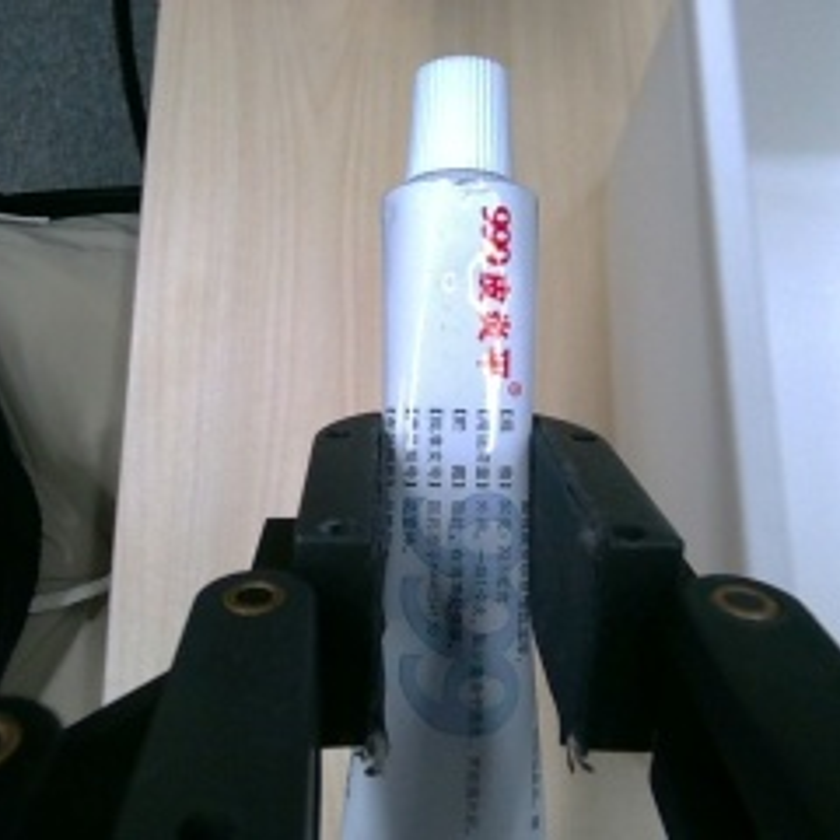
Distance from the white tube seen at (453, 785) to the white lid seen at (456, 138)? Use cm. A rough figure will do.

9 cm

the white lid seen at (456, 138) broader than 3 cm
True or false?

False

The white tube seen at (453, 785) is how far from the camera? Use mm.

93 mm

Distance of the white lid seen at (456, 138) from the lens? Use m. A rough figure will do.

0.11 m

